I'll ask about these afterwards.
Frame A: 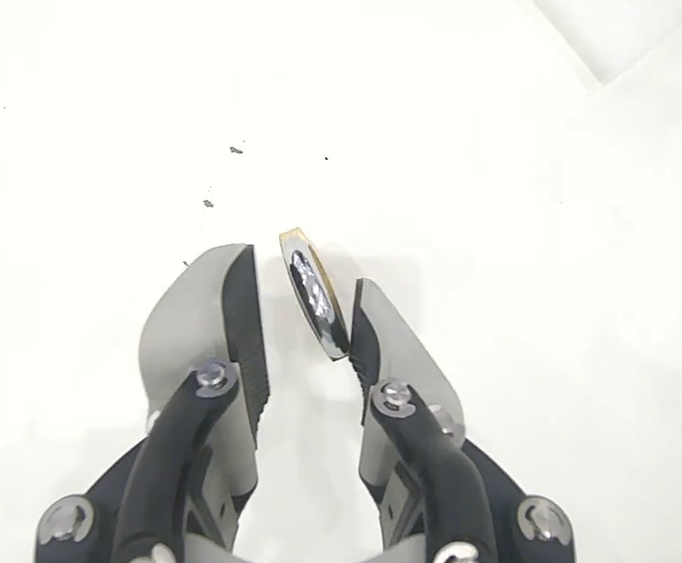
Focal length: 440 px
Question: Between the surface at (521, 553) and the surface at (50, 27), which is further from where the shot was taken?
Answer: the surface at (50, 27)

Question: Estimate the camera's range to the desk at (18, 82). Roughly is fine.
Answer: 7 inches

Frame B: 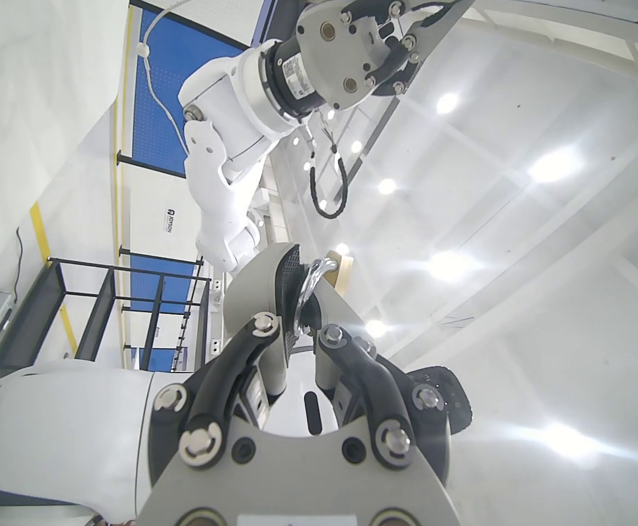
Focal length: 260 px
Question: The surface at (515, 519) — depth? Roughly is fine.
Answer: 133 inches

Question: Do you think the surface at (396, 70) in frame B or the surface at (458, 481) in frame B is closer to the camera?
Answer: the surface at (396, 70) in frame B

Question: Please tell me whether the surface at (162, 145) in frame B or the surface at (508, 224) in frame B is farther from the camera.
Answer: the surface at (508, 224) in frame B

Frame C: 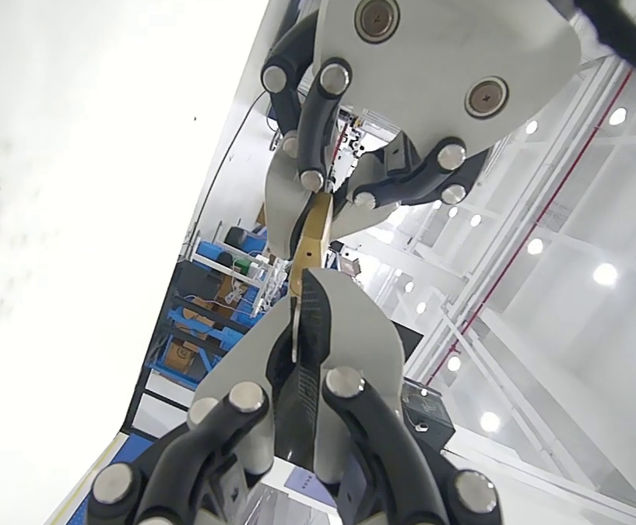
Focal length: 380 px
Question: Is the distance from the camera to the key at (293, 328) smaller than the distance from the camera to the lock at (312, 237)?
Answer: yep

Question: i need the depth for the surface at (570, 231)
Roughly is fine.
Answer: 220 inches

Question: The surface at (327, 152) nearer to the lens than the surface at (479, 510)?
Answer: nope

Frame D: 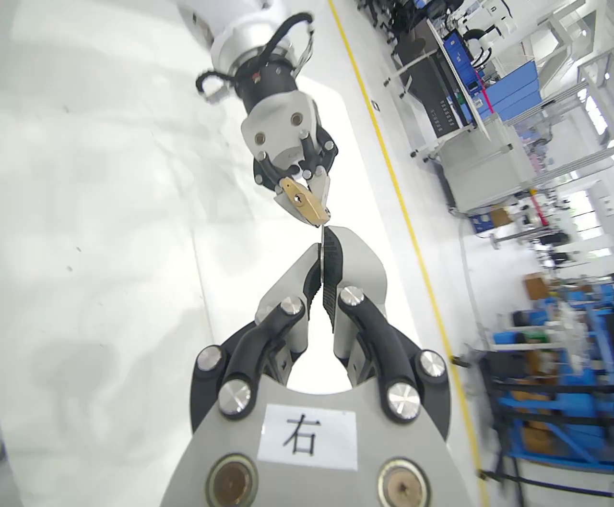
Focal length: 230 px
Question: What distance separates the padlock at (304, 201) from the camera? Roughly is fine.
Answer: 8 inches

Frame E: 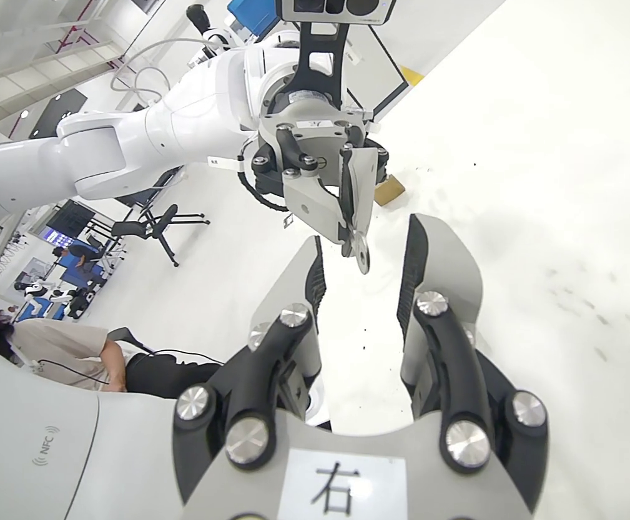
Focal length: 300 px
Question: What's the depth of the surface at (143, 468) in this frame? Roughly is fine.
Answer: 14 inches

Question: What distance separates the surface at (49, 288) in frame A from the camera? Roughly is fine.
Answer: 7 inches

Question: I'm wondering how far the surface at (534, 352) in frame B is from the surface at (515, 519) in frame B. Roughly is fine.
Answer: 95 inches

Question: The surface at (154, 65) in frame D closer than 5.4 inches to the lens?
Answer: nope

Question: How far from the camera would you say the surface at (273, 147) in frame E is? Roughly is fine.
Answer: 8 inches

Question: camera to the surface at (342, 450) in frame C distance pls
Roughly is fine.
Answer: 3 inches

